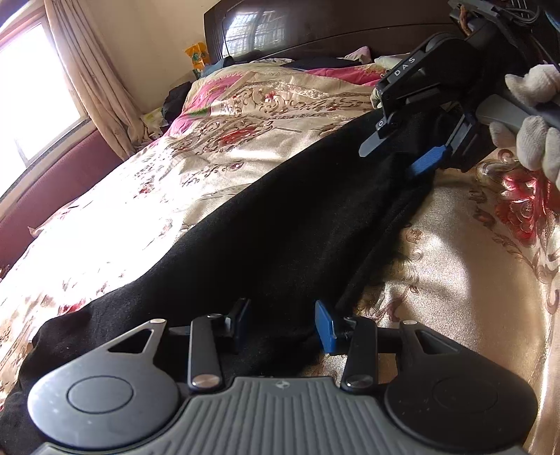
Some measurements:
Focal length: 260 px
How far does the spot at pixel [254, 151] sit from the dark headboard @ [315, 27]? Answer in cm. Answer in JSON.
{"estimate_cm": 67.5}
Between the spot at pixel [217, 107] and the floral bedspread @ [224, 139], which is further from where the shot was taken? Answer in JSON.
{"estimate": "spot at pixel [217, 107]"}
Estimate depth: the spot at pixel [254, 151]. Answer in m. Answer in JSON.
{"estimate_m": 0.478}
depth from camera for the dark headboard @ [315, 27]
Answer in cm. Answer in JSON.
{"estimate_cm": 70.7}
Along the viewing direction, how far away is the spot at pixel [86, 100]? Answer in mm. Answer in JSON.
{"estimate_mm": 1360}
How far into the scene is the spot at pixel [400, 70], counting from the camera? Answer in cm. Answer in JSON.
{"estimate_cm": 14.3}
